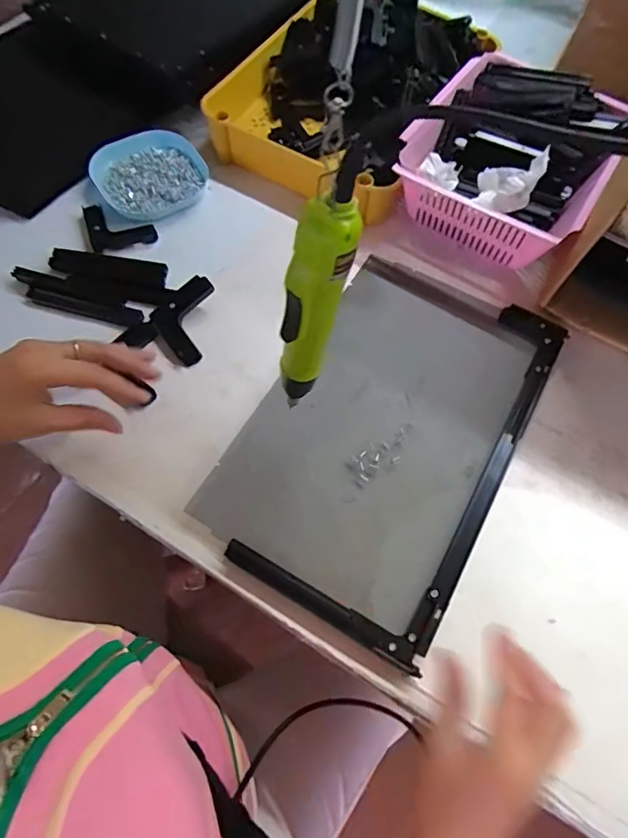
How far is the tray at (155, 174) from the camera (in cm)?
62.5
